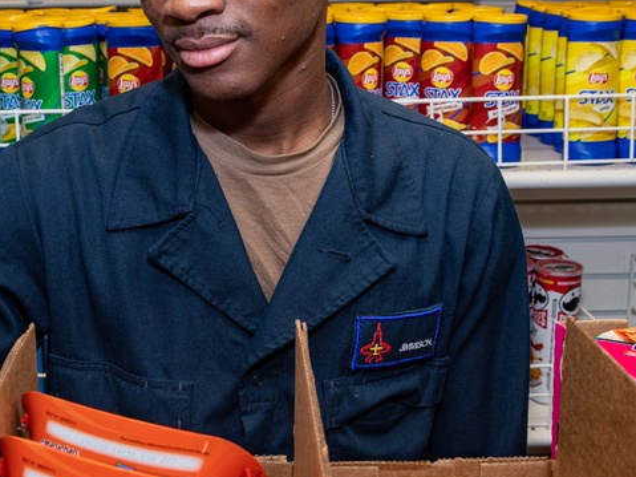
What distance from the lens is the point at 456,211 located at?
4.99 feet

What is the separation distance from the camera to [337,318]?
142 centimetres

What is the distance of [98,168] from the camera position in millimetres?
1448

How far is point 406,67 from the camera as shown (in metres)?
2.02

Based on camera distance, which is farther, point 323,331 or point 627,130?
point 627,130

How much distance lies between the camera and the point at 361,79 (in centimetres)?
199

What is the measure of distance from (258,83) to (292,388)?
18.7 inches

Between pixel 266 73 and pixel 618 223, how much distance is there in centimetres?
182

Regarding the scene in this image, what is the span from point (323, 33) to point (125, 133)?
37 cm

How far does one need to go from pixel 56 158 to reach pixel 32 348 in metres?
0.51

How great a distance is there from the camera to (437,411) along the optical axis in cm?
159

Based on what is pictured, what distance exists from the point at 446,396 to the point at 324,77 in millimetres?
581

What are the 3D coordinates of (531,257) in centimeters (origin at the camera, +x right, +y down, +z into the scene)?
(54, 4, 240)

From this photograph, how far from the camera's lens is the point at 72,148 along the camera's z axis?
145 cm

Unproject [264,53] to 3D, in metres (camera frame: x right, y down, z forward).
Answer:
(-0.07, -0.26, 1.25)

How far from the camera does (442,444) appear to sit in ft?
5.27

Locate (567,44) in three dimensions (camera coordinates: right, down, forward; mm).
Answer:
(533, -421, 2010)

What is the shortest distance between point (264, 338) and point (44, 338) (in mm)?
449

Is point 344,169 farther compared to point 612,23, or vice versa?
point 612,23

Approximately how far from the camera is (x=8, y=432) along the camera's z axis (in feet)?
2.88

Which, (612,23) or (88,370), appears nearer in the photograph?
(88,370)
